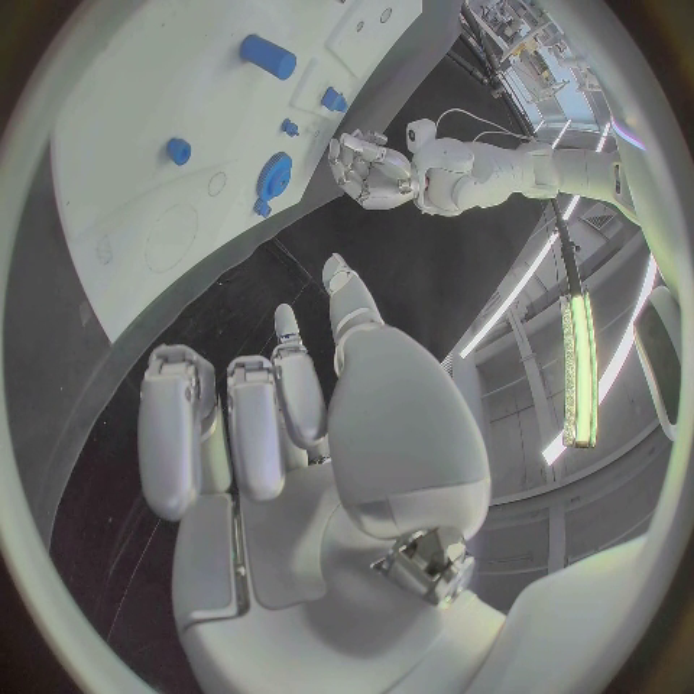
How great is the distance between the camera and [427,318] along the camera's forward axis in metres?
1.012

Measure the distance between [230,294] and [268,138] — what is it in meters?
0.555

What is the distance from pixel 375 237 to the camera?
797mm

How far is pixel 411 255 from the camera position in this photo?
82.1 centimetres

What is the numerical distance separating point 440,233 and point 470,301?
0.380m

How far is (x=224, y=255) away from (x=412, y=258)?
793 millimetres

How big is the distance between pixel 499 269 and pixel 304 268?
3.228 ft

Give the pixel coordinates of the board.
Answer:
(130, 87)

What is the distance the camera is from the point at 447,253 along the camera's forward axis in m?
0.786

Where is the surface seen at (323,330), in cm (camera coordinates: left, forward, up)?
(7.1, 85.0, 5.8)

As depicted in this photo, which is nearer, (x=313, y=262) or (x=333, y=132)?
(x=333, y=132)

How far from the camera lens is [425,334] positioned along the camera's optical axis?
3.501ft

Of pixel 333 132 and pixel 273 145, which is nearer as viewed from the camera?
pixel 273 145

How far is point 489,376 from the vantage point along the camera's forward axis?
2.430m

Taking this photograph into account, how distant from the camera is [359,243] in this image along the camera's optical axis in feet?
2.688

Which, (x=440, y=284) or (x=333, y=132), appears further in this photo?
(x=440, y=284)

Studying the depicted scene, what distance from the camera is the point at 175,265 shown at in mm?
168

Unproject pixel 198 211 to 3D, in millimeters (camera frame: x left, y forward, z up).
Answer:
(147, 155, 114)
